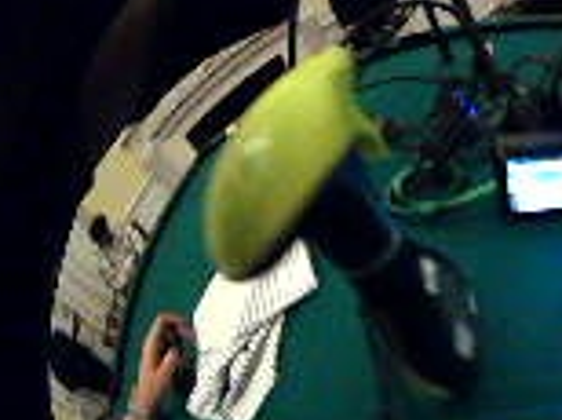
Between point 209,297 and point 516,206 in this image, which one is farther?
point 209,297

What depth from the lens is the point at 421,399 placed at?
183 mm

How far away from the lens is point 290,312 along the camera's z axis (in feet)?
1.267

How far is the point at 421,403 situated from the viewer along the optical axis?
182mm

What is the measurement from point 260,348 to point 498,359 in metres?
0.305

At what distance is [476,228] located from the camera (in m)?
0.265

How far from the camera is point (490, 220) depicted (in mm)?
257

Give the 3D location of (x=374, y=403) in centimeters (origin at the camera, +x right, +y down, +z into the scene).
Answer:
(7.0, 18.2, 21.7)

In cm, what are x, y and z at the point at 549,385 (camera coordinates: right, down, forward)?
(18.8, 13.0, 10.8)

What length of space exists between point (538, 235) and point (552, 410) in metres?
0.188

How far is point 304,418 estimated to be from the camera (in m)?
0.263

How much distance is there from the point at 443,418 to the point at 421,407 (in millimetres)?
24

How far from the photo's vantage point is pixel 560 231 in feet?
0.608

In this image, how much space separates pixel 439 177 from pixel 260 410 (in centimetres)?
39.0

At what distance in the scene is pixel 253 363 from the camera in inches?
14.33

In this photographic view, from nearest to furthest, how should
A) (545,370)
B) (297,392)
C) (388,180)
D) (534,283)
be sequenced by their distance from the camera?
(545,370)
(534,283)
(297,392)
(388,180)

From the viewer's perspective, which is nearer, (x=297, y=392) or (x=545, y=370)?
(x=545, y=370)

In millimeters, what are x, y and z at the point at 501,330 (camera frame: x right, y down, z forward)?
(183, 102, 171)

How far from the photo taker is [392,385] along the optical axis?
0.213m

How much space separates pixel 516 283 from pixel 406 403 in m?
0.162

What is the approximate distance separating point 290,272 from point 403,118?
356 mm

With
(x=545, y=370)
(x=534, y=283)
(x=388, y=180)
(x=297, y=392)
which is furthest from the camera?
(x=388, y=180)

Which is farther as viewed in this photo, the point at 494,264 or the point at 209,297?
the point at 209,297
